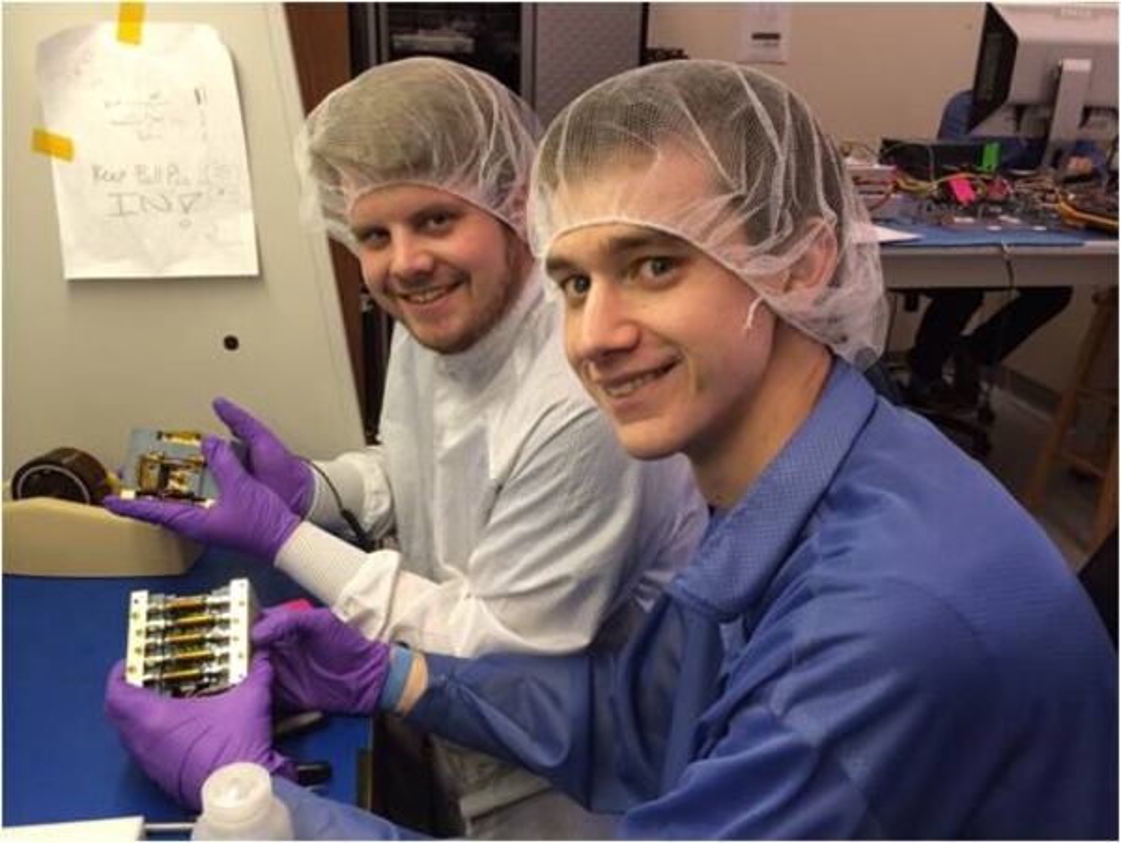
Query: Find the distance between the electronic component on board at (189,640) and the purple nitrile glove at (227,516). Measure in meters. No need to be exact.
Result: ~0.17 m
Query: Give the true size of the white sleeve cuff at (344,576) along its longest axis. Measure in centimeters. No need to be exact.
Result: ~10 cm
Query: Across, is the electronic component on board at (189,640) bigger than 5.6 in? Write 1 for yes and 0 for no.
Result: 0
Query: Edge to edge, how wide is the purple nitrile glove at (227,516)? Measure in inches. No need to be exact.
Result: ~3 in
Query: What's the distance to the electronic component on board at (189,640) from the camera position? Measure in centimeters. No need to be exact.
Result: ~97 cm
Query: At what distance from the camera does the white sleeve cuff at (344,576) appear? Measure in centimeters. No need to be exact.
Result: ~109 cm
